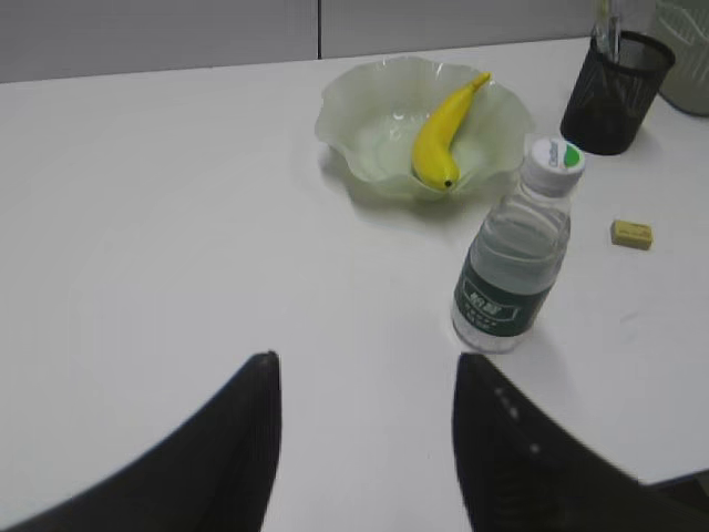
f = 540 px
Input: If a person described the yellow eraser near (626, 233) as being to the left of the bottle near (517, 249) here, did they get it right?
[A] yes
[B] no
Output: B
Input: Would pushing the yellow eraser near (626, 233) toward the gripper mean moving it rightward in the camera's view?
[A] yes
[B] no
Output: B
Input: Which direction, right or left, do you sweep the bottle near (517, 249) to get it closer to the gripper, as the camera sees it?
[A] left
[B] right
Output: A
